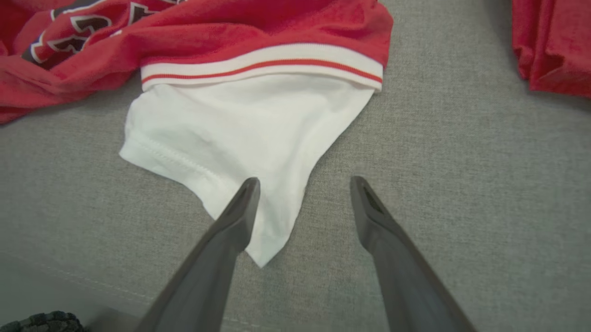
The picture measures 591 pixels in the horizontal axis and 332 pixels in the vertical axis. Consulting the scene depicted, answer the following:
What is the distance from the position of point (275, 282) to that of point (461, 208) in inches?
4.14

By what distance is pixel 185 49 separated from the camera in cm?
15.0

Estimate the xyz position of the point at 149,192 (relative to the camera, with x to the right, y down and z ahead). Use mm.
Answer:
(-94, 18, 149)

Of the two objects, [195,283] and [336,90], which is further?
[336,90]

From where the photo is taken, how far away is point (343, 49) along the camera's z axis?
13.3 cm

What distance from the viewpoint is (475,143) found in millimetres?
123

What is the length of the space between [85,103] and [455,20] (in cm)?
28.4

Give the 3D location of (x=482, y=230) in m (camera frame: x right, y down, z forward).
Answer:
(0.094, 0.033, 0.111)

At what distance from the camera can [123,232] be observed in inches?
5.81

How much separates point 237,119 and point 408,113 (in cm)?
10.1

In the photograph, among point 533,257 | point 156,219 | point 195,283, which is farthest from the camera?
point 156,219

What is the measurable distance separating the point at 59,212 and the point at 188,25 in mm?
164

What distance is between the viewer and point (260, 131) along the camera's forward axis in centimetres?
13.5

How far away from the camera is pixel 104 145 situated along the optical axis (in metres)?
0.16

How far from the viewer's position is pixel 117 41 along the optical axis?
0.14 m

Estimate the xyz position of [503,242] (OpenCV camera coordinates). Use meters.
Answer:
(0.103, 0.038, 0.108)

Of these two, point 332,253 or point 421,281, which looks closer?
point 421,281

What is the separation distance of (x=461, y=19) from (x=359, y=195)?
15.4 centimetres

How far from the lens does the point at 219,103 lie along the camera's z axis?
0.14 meters

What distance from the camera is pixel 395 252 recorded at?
71mm

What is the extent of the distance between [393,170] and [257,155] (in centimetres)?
7.6

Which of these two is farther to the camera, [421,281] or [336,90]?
[336,90]

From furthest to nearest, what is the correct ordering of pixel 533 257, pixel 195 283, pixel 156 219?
pixel 156 219
pixel 533 257
pixel 195 283
